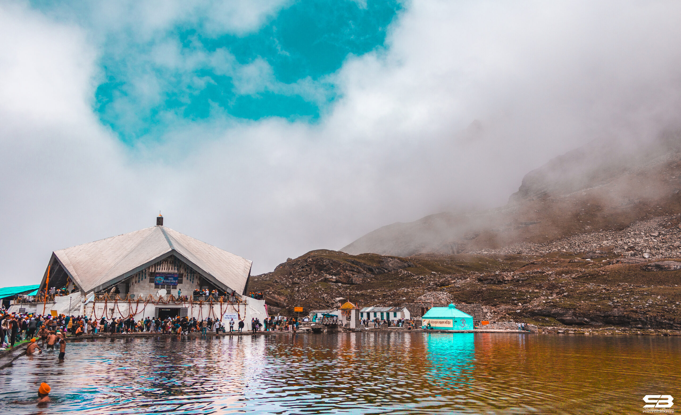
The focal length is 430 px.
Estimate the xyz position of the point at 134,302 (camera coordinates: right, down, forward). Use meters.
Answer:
(-21.43, 9.89, 44.94)

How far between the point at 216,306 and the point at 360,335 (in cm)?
1623

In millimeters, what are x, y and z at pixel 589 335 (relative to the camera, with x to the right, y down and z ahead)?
(33025, 16909, 57281)

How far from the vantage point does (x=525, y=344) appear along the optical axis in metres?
34.8

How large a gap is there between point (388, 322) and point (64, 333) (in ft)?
187

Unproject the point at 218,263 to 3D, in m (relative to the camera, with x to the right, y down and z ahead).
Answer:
(-16.81, 7.70, 59.44)

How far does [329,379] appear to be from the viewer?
591 inches

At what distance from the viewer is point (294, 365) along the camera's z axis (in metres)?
19.2

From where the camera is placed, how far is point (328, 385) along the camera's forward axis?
13.9 meters

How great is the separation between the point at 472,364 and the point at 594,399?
8470 millimetres

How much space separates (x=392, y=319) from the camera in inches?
3127

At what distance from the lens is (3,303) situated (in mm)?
61531

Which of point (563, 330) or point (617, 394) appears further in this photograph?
point (563, 330)

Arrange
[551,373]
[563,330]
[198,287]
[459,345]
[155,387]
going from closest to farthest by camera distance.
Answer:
[155,387] → [551,373] → [459,345] → [198,287] → [563,330]

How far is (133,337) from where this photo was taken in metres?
37.4

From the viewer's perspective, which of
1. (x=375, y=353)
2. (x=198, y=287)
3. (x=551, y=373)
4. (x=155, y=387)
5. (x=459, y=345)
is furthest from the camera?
(x=198, y=287)

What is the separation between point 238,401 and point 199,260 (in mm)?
45058

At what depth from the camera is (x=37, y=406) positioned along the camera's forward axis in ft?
32.2

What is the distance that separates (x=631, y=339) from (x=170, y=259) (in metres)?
52.1

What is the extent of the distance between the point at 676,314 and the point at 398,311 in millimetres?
42691

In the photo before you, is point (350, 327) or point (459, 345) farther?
point (350, 327)

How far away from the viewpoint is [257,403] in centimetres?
1077

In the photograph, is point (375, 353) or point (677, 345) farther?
point (677, 345)
